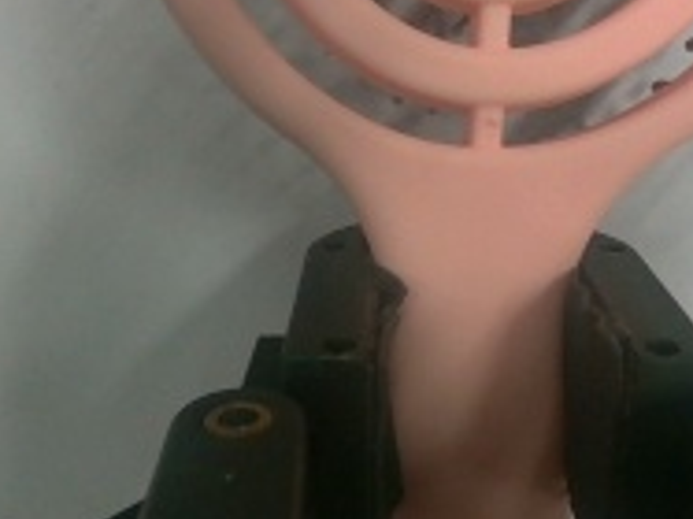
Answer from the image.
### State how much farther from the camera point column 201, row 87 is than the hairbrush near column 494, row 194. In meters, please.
around 0.035m

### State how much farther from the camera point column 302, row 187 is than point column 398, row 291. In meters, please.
around 0.032m

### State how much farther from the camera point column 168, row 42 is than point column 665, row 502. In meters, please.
around 0.040m

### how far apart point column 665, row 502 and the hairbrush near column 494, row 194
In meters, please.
around 0.031m

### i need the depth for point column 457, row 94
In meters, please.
around 0.070m

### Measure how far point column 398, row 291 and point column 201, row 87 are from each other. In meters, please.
around 0.048m

